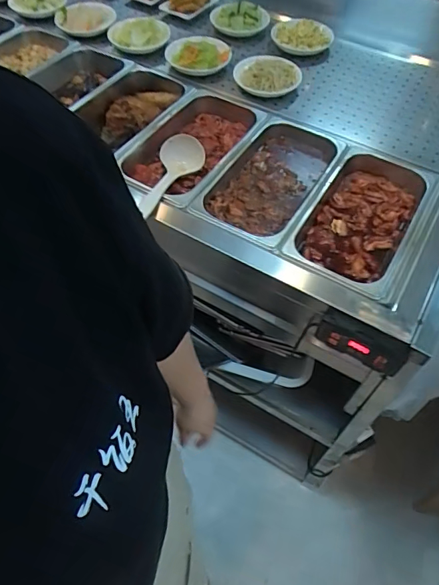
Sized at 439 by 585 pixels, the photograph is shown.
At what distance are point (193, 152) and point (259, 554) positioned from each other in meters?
1.08

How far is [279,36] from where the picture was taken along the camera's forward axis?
1.04 meters

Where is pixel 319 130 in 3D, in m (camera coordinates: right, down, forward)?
(0.200, -0.324, 0.894)

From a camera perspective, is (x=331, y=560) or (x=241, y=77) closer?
(x=241, y=77)

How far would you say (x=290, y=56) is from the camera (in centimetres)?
101.5

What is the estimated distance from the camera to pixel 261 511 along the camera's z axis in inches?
50.93

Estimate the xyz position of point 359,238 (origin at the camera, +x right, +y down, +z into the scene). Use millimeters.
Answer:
(247, -94, 788)

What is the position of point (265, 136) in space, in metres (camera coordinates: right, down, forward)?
(0.091, -0.311, 0.892)

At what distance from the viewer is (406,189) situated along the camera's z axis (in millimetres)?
843

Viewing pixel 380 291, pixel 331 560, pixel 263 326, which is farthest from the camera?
pixel 331 560

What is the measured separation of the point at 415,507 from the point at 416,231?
941 millimetres

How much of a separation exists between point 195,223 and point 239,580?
1.02m

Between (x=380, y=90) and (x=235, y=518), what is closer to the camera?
(x=380, y=90)

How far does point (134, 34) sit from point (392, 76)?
59.8 centimetres

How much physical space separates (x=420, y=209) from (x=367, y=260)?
0.528ft

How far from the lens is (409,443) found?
4.672 feet

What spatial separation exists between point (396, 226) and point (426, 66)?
0.52m

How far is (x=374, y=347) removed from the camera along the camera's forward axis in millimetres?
641

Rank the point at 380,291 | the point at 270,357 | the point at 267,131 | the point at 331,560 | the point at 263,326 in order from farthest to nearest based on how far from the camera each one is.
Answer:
1. the point at 331,560
2. the point at 270,357
3. the point at 267,131
4. the point at 263,326
5. the point at 380,291

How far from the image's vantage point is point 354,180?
850 mm

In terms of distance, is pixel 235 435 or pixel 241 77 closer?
pixel 241 77

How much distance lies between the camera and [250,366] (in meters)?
0.94

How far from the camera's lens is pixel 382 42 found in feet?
3.48
